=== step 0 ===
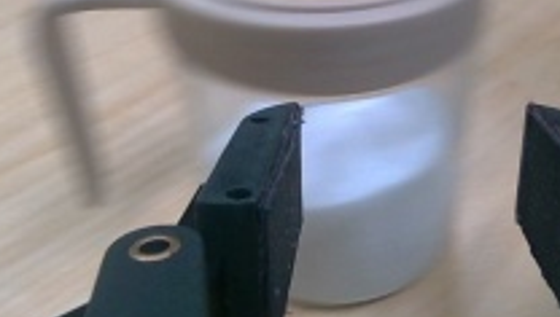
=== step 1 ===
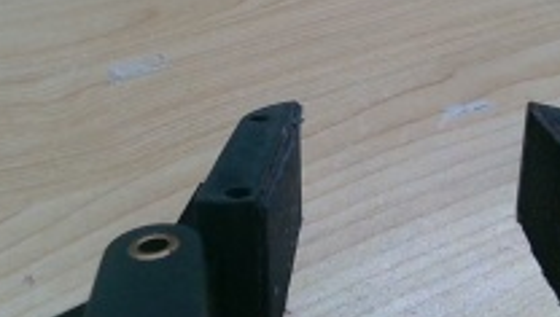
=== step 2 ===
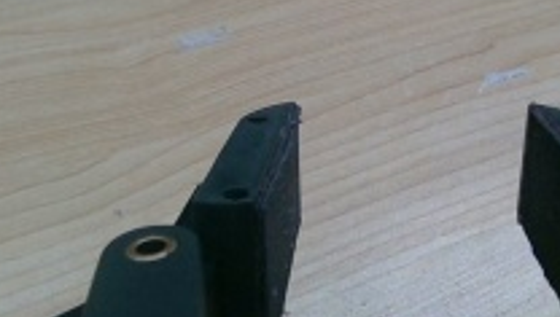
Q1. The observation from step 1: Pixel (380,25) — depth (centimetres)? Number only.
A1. 25.0

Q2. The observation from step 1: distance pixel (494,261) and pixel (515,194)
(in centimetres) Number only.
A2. 2.9

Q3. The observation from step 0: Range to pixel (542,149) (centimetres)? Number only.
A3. 8.9

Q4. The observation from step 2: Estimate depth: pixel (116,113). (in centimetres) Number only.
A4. 21.9

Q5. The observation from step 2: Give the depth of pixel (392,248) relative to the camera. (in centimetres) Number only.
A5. 16.9

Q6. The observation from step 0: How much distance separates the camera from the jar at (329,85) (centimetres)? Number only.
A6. 11.3

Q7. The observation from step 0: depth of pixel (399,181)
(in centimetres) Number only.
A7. 14.4

